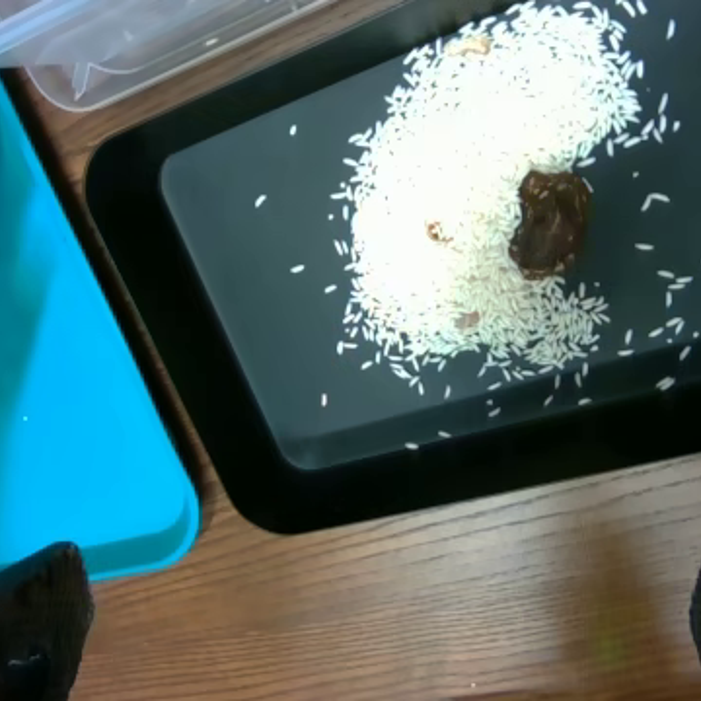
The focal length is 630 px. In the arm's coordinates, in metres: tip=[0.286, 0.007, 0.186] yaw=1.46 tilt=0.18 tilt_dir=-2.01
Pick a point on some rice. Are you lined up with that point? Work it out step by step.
Rice: at (452, 217)
Where the gripper would land: (465, 270)
Offset right in the image ≈ -0.006 m
Offset up in the image ≈ 0.023 m
Image right, in the arm's axes = (cos(yaw), sin(yaw)) = (cos(1.46), sin(1.46)) = (0.111, 0.994)
Image up, in the arm's axes = (-sin(yaw), cos(yaw)) = (-0.994, 0.111)
Move = offset right · image right + offset up · image up = -0.006 · (0.111, 0.994) + 0.023 · (-0.994, 0.111) = (-0.024, -0.003) m
Goal = tip + move = (0.286, 0.007) + (-0.024, -0.003) = (0.262, 0.004) m
Length of the move = √((-0.024)² + (-0.003)²) = 0.024 m
Lined up (within 0.02 m)? 0.024 ≥ 0.02, so no
